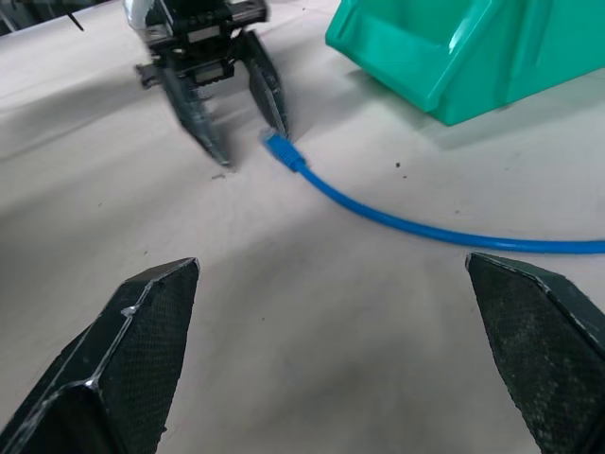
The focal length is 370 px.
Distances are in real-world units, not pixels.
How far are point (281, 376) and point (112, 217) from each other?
0.13 meters

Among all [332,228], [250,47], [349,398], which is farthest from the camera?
[250,47]

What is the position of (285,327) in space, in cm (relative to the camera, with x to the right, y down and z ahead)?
(-0.4, 3.4, 12.7)

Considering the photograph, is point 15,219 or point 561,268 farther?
point 15,219

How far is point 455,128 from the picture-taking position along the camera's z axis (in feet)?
0.63

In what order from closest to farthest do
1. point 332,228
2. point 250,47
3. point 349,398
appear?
1. point 349,398
2. point 332,228
3. point 250,47

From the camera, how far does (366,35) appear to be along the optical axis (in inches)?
8.85

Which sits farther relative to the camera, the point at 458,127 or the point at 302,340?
the point at 458,127

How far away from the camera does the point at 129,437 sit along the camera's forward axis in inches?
2.47

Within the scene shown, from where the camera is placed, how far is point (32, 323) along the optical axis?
5.93 inches

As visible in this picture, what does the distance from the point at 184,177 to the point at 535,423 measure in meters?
0.19

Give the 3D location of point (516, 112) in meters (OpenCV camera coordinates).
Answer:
(0.113, -0.059, 0.191)

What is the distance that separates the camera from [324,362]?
11.6 cm

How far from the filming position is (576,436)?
62mm

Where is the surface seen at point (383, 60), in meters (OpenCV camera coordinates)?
(0.049, -0.094, 0.210)

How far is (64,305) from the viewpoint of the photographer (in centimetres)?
15.4

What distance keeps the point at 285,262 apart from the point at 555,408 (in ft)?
0.33

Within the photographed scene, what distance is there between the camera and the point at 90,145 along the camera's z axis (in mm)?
263

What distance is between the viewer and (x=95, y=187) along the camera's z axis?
0.22 meters

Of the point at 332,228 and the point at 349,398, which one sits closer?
the point at 349,398

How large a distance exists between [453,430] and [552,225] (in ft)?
0.28

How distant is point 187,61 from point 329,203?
0.13 m

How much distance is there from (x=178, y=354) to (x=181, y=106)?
6.29 inches
